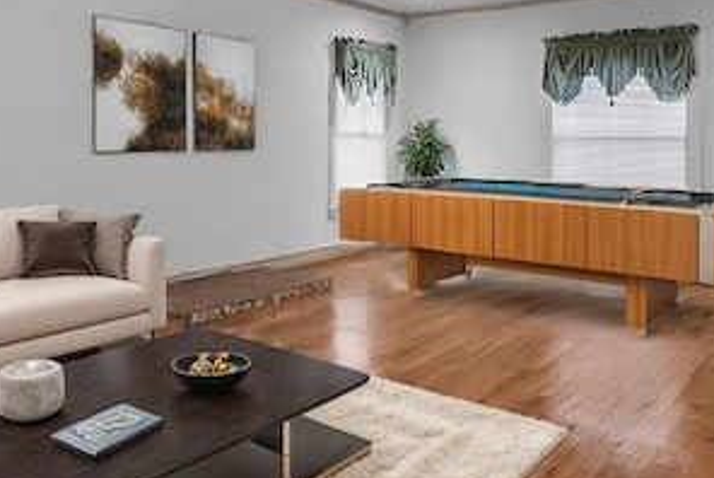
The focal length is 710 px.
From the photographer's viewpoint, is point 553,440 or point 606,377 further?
point 606,377

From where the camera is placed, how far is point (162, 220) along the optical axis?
513 cm

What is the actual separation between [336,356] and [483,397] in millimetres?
882

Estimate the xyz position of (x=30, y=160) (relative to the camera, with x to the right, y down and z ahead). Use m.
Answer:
(-2.06, -0.49, 4.24)

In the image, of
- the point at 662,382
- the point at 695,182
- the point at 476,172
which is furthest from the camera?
the point at 476,172

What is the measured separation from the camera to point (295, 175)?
20.8 ft

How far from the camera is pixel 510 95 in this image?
6971 millimetres

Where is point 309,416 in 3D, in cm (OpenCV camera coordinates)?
(-20, 71, 289)

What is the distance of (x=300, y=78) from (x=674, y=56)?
311 cm

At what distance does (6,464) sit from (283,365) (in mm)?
1028

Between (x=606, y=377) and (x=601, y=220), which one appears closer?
(x=606, y=377)

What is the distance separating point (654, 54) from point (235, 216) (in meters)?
3.74

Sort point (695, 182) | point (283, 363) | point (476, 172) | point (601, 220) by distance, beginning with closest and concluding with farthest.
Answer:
point (283, 363)
point (601, 220)
point (695, 182)
point (476, 172)

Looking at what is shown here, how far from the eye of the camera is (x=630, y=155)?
21.1 feet

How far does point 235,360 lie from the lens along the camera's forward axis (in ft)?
7.80

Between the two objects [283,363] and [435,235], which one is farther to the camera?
[435,235]

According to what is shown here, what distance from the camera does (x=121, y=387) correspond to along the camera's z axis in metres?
2.27

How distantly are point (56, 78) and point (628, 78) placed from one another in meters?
4.64

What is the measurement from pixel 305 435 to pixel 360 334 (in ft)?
5.33

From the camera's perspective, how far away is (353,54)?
672 centimetres

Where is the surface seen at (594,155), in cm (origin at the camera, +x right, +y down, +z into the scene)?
(211, -77, 659)

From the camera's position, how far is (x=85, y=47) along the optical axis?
4.48 metres

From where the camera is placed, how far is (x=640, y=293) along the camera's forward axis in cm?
448
